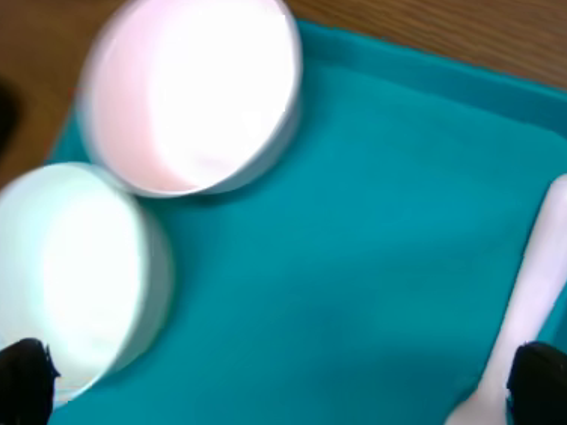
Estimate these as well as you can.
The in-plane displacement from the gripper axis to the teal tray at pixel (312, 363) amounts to 1.5 cm to the right and 10.6 cm down.
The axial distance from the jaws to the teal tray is 10.9 cm.
